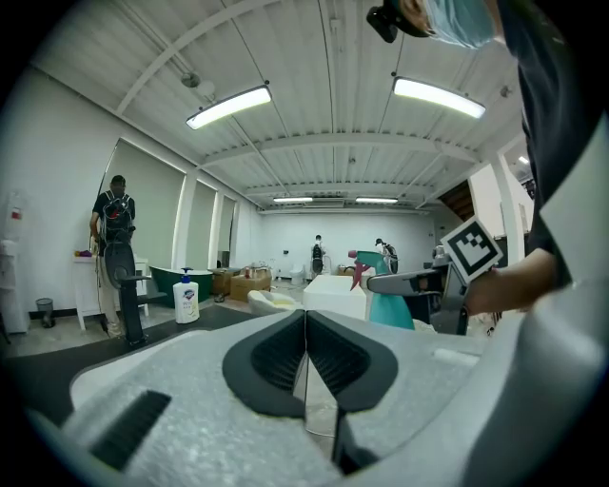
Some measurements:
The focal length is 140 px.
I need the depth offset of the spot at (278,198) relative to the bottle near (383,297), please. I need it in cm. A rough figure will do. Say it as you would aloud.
Four hundred one centimetres.

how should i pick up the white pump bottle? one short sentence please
grip it around the body and keep it upright, without pressing the pump.

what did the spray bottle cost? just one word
unknown

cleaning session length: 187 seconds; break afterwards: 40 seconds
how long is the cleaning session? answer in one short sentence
the cleaning session is 187 seconds long.

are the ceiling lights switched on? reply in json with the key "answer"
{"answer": "yes"}

